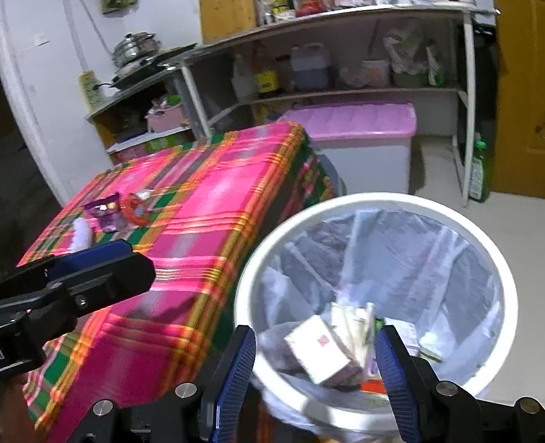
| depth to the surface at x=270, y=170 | 380 millimeters. |
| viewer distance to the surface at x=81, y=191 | 660 millimeters. |
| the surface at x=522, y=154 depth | 776 millimeters. |
